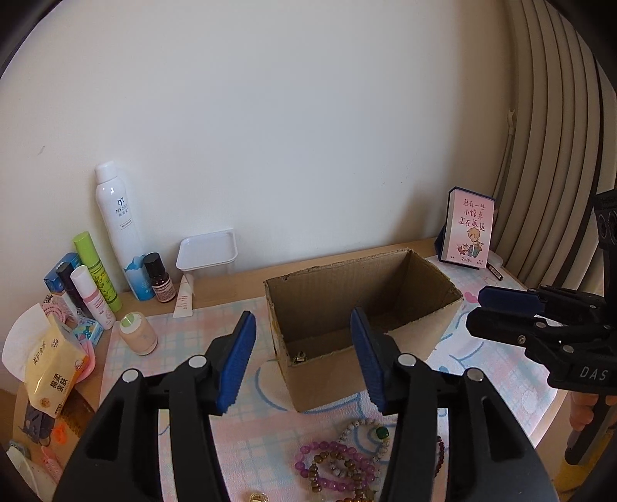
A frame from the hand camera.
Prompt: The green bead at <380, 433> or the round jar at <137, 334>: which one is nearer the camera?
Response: green bead

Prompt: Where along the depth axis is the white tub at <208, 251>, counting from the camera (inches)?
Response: 13.2

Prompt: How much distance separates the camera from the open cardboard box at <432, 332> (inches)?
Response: 8.1

